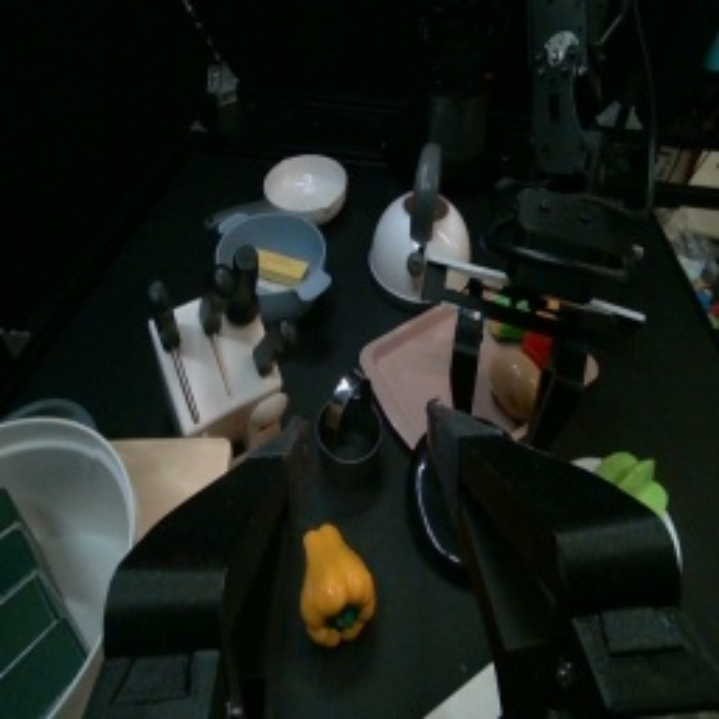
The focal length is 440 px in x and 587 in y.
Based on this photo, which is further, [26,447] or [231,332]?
[231,332]

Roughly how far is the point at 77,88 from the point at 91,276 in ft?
0.589

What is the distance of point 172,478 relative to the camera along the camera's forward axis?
0.263 metres

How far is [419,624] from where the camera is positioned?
0.340 meters

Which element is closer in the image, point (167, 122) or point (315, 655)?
point (315, 655)

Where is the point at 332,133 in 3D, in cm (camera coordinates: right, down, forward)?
(-5.1, -31.3, 79.9)

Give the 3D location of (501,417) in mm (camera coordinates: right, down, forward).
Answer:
(143, 42, 448)

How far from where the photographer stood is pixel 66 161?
54.4 centimetres

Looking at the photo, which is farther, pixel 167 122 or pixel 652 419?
pixel 167 122

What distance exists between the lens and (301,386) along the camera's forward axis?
18.48 inches

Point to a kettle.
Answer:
[425, 240]

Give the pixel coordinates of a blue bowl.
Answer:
[282, 234]

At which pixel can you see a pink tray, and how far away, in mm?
[417,352], 498 mm

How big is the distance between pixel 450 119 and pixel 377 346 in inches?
13.70

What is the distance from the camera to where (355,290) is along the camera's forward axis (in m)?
0.557

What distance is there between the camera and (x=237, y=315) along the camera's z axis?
1.018 ft

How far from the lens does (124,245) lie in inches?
23.78

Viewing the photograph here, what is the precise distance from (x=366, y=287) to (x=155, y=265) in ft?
0.918

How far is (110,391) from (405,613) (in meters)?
0.345

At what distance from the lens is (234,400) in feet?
1.005
